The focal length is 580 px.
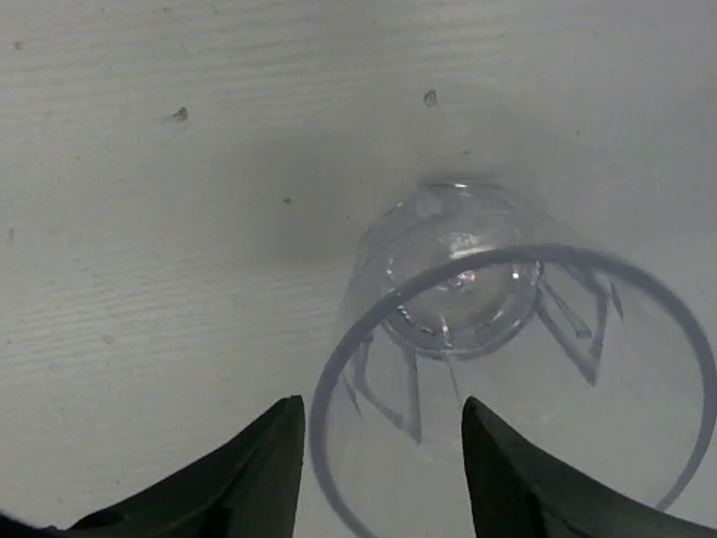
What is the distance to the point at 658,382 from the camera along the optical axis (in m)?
0.221

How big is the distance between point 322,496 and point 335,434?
0.131 ft

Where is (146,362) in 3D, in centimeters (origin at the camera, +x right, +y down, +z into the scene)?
(-7.8, 3.5, 21.4)

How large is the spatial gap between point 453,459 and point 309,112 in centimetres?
14.3

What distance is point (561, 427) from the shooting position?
0.224 m

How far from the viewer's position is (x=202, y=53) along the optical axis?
0.571ft

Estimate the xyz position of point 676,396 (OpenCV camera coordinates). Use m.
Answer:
(0.129, 0.051, 0.224)

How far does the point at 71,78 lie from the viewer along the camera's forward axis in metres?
0.176

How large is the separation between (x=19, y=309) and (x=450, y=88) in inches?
6.46

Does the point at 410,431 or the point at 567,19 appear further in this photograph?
the point at 410,431

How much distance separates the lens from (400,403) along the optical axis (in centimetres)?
21.3

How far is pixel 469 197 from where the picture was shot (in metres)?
0.191

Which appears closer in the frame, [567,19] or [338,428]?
[567,19]

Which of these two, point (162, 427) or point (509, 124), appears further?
point (162, 427)

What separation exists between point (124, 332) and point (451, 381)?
0.120 m

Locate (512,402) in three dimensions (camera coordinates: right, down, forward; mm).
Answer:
(59, 51, 217)

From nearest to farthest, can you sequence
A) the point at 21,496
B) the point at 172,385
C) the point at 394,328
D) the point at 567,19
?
the point at 567,19
the point at 394,328
the point at 172,385
the point at 21,496

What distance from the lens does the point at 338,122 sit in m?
0.182

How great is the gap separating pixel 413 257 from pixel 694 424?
0.476 feet

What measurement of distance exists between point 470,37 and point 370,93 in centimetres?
3.3

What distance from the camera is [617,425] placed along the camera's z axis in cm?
22.8

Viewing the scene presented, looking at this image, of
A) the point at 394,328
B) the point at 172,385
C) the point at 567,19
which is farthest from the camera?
the point at 172,385

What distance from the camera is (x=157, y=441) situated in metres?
0.229
